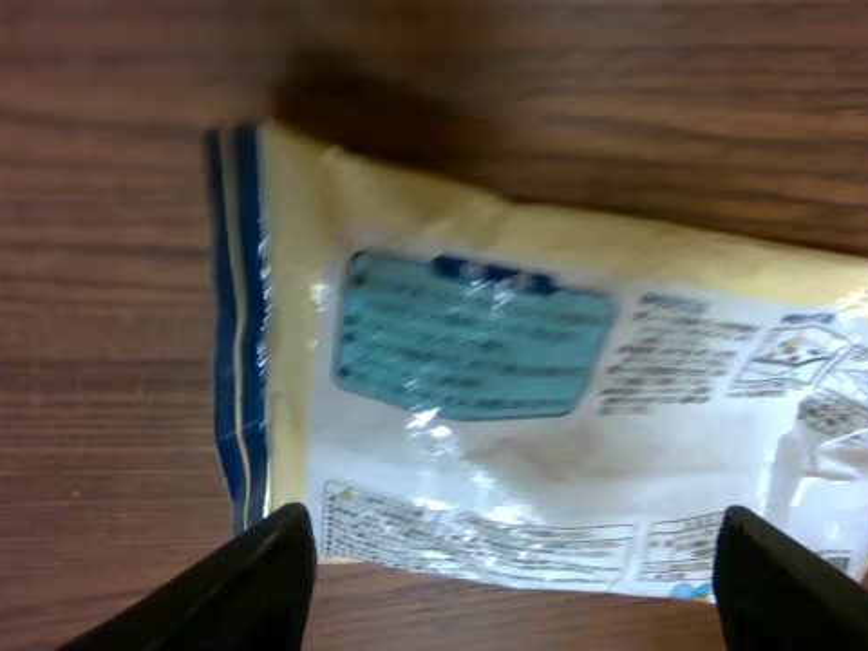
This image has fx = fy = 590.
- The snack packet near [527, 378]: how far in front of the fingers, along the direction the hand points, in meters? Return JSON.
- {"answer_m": 0.066}
